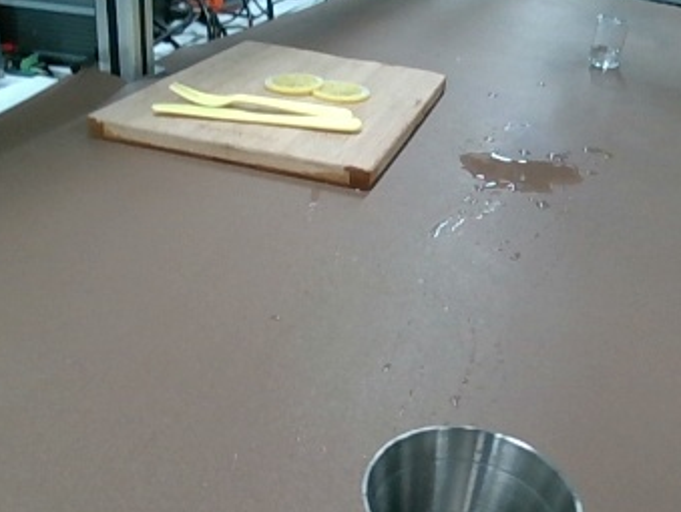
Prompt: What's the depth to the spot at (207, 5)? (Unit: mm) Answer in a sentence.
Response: The spot at (207, 5) lies at roughly 1053 mm from the camera.

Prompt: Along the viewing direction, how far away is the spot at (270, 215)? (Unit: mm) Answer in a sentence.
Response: The camera sees the spot at (270, 215) at a depth of 552 mm.

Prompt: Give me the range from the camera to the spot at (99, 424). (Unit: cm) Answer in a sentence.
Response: The spot at (99, 424) sits 34.5 cm from the camera.

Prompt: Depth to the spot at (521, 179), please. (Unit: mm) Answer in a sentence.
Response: The camera sees the spot at (521, 179) at a depth of 664 mm.

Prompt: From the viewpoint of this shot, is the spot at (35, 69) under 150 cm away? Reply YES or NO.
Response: YES.

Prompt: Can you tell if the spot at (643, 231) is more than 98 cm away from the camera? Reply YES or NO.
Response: NO.

